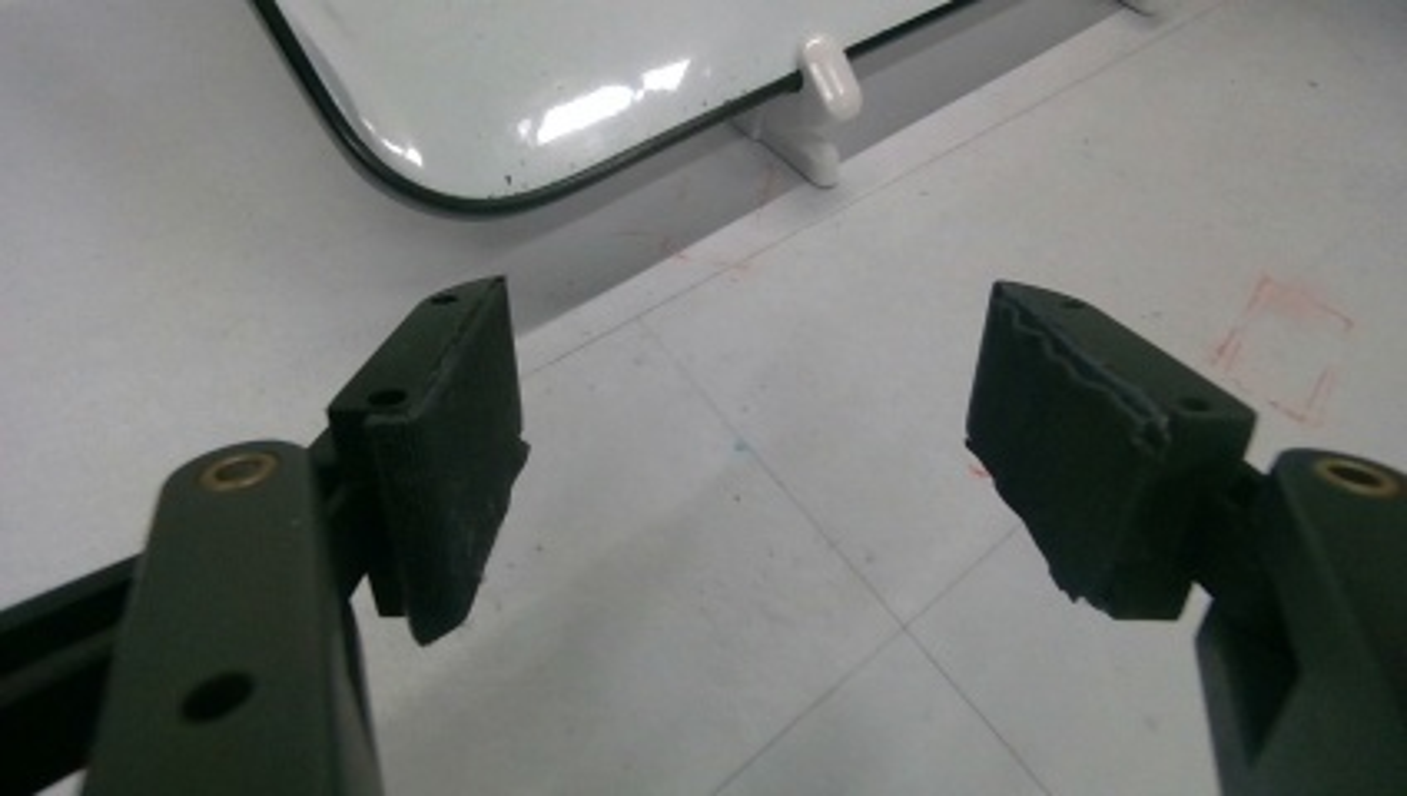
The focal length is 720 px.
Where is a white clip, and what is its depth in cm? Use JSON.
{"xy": [788, 124], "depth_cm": 19.8}
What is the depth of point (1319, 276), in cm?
20.2
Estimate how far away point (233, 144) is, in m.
0.199
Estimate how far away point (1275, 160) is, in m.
0.229
